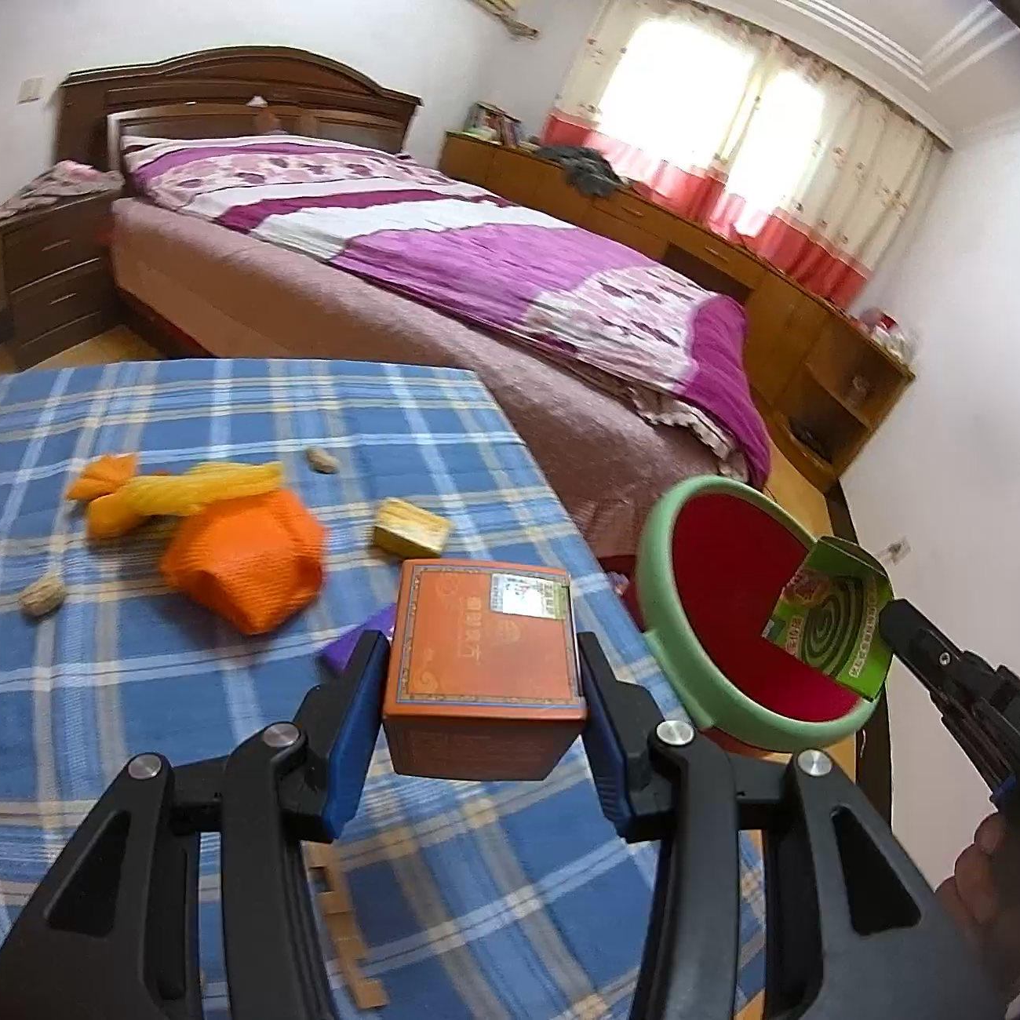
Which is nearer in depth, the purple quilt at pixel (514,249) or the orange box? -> the orange box
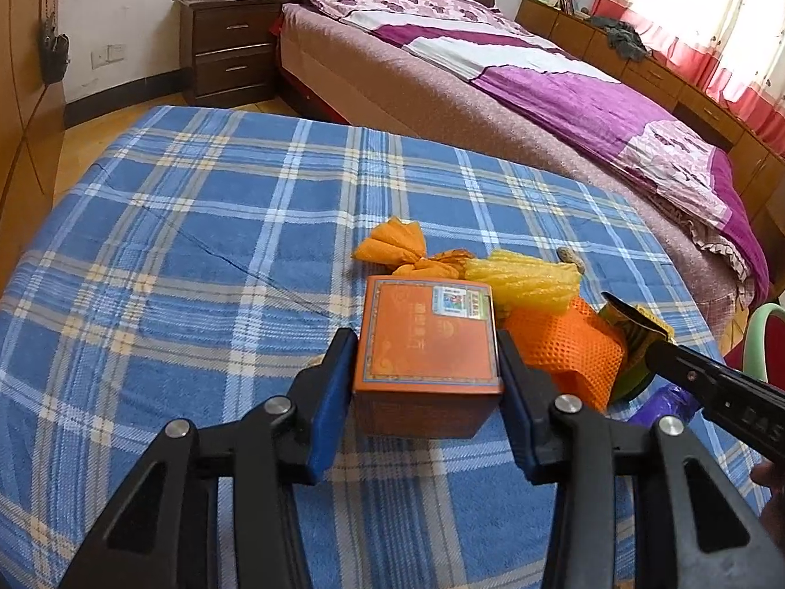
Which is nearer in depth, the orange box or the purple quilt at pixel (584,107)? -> the orange box
